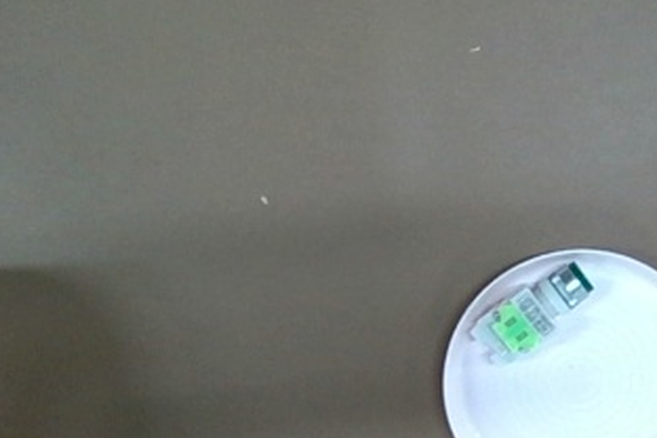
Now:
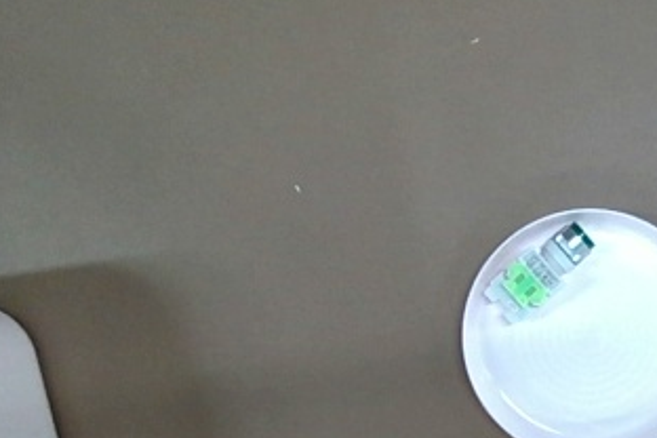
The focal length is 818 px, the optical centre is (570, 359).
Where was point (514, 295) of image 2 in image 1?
[504, 339]
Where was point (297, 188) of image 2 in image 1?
[264, 200]
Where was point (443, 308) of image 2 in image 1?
[424, 344]
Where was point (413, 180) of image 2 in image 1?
[397, 200]
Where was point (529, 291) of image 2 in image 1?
[520, 336]
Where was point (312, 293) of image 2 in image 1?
[277, 317]
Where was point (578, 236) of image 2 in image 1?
[576, 279]
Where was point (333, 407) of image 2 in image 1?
out of view
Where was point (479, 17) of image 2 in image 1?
[481, 23]
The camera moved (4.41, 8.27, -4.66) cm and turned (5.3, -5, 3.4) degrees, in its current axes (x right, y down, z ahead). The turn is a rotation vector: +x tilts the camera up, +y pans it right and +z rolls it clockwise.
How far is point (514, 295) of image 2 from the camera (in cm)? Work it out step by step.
In image 1: (504, 339)
Lens distortion: small
With the camera's turn undone = (504, 339) rotated by (-5.3, 5, -3.4) degrees = (577, 417)
Shift in y = 417 - 295 = 122 px
Pixels from centre = 417 - 359 = 58 px
Depth = (focal length * move down - pixels from centre * move ahead) / shift = (818 * 8.27 - 58 * (-4.66)) / 122 = (6764.86 - (-270.28)) / 122 = 7035.14 / 122 = 57.7 cm
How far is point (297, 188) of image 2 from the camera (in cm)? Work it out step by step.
In image 1: (264, 200)
Lens distortion: small
With the camera's turn undone = (264, 200) rotated by (-5.3, 5, -3.4) degrees = (340, 296)
Shift in y = 296 - 188 = 108 px
Pixels from centre = 296 - 359 = -63 px
Depth = (focal length * move down - pixels from centre * move ahead) / shift = (818 * 8.27 - (-63) * (-4.66)) / 108 = (6764.86 - 293.58) / 108 = 6471.28 / 108 = 59.9 cm
